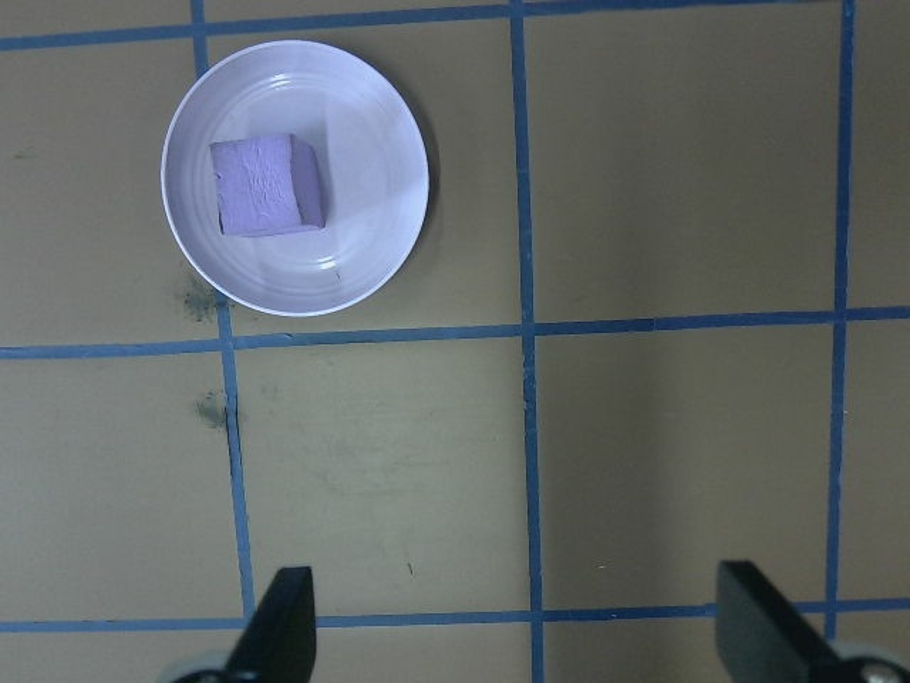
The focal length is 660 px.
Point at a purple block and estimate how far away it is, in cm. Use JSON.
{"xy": [266, 177], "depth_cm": 44.8}
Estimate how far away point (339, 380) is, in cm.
52.8
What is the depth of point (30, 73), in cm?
50.7
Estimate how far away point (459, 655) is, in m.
0.552
